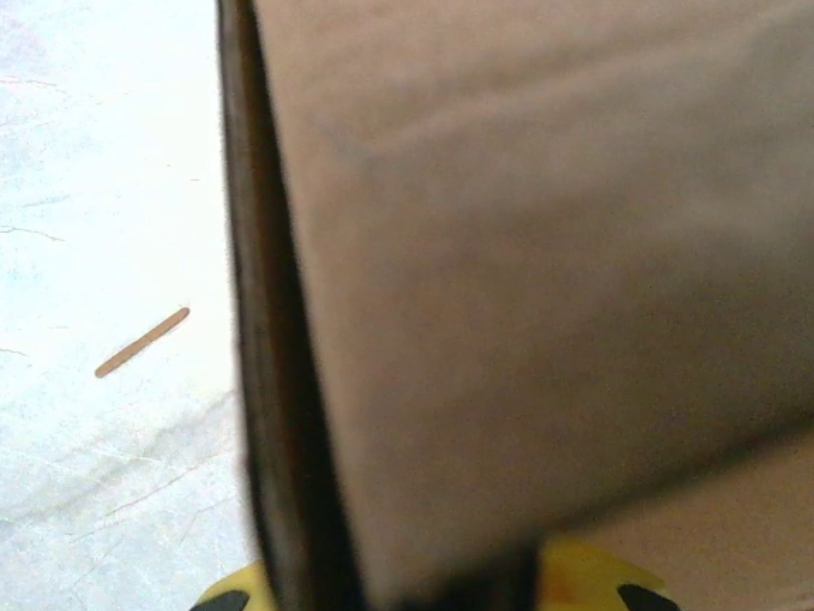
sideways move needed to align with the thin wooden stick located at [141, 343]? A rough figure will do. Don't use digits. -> Left: eleven centimetres
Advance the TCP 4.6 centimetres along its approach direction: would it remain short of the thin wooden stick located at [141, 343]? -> Yes
